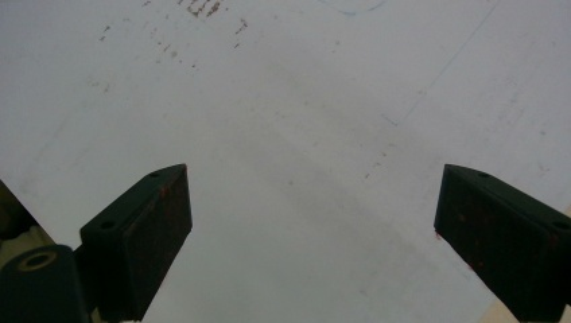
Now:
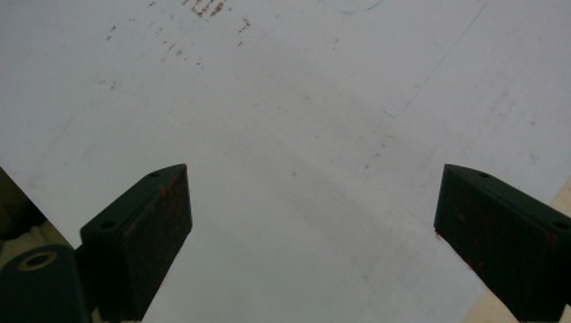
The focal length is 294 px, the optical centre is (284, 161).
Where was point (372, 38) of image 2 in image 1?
[374, 40]
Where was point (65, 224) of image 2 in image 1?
[56, 229]
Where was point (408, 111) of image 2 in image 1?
[411, 118]
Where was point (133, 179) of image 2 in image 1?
[126, 185]
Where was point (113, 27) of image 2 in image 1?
[107, 27]
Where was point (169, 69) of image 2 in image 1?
[163, 71]
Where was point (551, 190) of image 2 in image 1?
[561, 204]
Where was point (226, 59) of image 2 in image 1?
[223, 62]
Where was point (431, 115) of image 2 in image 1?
[435, 122]
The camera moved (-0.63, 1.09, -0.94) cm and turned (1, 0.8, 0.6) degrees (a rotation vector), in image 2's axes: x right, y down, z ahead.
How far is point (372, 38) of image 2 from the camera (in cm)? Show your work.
In image 1: (374, 40)
Lens distortion: small
Without the rotation = (374, 40) rotated by (-1, -0.8, -0.6) degrees = (368, 46)
Shift in y = 46 − 38 = 8 px, too small to triangulate
Estimated depth ≈ 26.9 cm
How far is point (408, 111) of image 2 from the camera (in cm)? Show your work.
In image 1: (411, 118)
Lens distortion: small
Without the rotation = (411, 118) rotated by (-1, -0.8, -0.6) degrees = (405, 122)
Shift in y = 122 − 111 = 11 px
Pixels from centre = 122 − 161 = -39 px
Depth = (focal length × move down − pixels from centre × move ahead) / shift = (294 × 1.09 − (-39) × (-0.94)) / 11 = (320.46 − 36.66) / 11 = 283.8 / 11 = 25.8 cm
